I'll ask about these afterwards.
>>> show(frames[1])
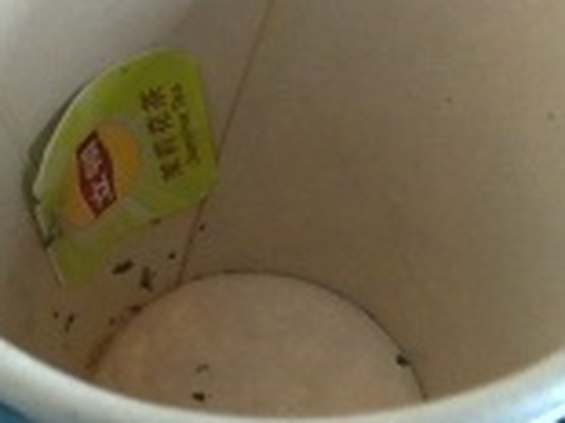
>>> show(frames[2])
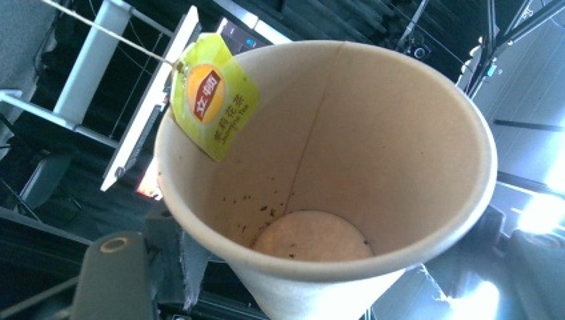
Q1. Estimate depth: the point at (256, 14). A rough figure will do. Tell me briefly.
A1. It's about 66 inches away.

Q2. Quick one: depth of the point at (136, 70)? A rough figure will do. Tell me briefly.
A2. Approximately 70 inches.

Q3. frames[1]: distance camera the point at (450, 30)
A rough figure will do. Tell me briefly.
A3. Its depth is about 4 inches.

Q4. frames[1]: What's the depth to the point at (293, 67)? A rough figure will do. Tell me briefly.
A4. Estimated at 5 inches.

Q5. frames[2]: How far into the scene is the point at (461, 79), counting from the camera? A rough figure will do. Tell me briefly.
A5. I'd estimate 93 inches.

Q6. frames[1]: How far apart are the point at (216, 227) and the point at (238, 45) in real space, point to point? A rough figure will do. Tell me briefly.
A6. I get 2 inches.

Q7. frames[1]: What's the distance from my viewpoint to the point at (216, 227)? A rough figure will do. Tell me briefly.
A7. 6 inches, roughly.

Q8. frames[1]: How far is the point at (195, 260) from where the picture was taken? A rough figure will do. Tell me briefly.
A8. Approximately 6 inches.

